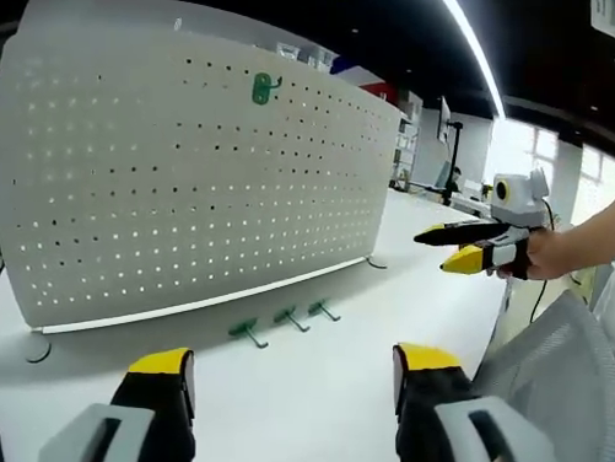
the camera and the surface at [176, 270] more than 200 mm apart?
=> yes
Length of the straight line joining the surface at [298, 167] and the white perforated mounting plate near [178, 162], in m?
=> roughly 0.19 m
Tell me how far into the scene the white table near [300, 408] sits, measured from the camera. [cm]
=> roughly 23 cm
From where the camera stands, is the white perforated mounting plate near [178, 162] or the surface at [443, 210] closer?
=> the white perforated mounting plate near [178, 162]
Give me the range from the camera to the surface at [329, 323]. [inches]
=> roughly 15 in
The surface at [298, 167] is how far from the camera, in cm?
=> roughly 39 cm
